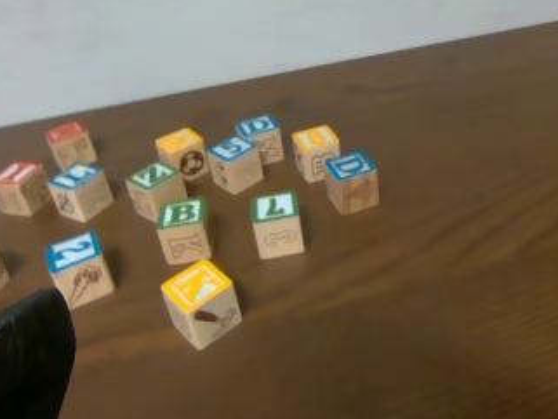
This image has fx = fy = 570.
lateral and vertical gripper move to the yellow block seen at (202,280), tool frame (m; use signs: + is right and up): [-0.082, -0.130]
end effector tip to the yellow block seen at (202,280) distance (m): 0.234
